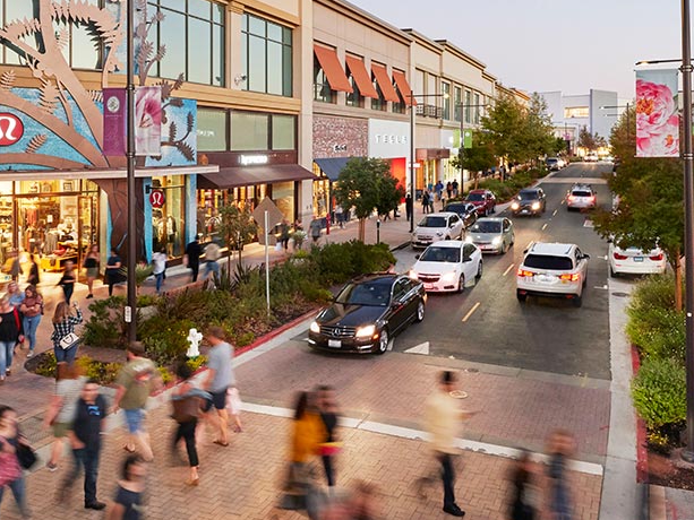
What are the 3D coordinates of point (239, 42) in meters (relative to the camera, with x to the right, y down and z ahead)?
(-4.57, -9.40, 31.79)

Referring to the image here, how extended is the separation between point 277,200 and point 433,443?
29286mm

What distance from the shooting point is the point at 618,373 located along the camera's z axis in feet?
49.1

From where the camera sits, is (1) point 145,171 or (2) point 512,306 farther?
(1) point 145,171

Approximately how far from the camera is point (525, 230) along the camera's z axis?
143ft

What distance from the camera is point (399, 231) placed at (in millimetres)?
43405

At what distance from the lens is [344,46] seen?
44.3 meters

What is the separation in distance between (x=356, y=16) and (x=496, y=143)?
32929 mm

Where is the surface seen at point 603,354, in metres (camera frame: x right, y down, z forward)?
(5.97, 2.19, 16.48)

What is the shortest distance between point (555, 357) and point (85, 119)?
56.1 ft

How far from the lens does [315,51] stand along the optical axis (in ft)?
131

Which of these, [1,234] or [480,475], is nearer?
[480,475]

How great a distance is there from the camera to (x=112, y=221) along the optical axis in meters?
26.1

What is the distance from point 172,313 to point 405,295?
18.7 ft

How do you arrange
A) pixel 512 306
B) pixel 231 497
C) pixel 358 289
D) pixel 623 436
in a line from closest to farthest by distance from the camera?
pixel 231 497
pixel 623 436
pixel 358 289
pixel 512 306

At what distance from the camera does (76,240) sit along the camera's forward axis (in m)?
25.6

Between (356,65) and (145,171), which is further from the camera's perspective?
(356,65)

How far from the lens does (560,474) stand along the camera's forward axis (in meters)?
7.02

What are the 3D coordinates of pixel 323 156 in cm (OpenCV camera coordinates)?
(-126, -582, 4105)

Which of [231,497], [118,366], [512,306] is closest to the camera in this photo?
[231,497]

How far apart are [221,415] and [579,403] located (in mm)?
6443

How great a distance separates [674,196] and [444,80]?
176ft

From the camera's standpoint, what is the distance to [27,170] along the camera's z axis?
75.9 ft
